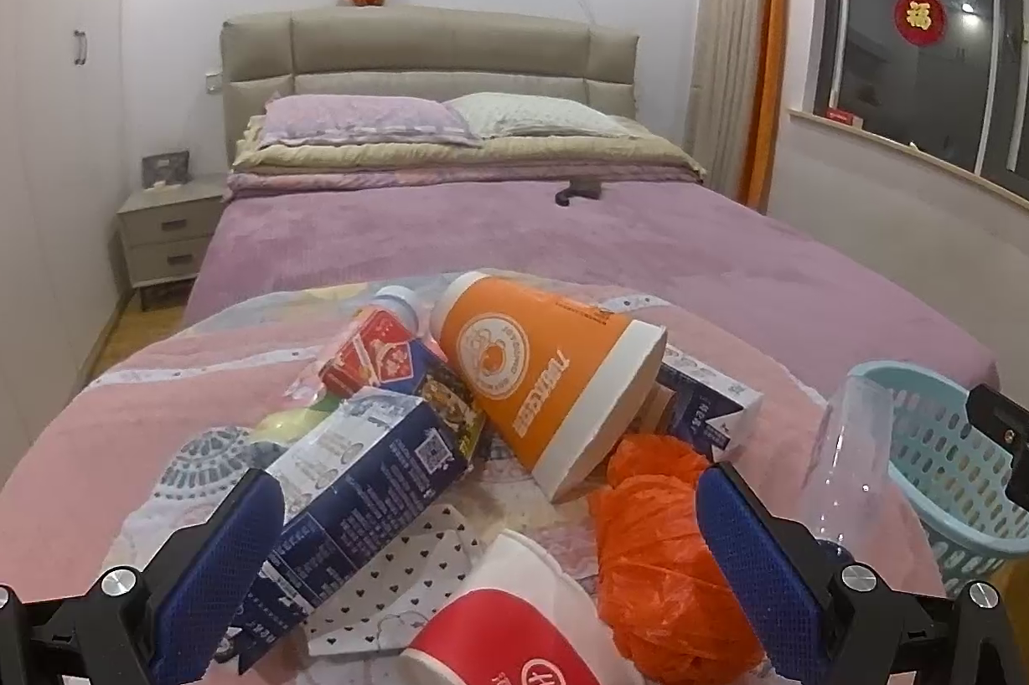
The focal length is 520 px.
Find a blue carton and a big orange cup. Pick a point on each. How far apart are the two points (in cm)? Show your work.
Blue carton: pixel (372, 467), depth ≈ 18.0 cm
Big orange cup: pixel (558, 373), depth ≈ 24.5 cm
Gap in the image plane ≈ 8.1 cm
Depth gap = 24.5 - 18.0 = 6.5 cm
Straight-line distance = sqrt(gap in the image plane^2 + depth gap^2) = sqrt(8.1^2 + 6.5^2) = 10.4 cm
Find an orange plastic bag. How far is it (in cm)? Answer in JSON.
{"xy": [674, 618], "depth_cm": 14.3}
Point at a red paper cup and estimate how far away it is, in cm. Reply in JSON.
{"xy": [516, 667], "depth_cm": 14.6}
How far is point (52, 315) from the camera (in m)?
1.131
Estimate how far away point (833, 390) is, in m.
0.676
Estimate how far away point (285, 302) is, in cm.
41.5
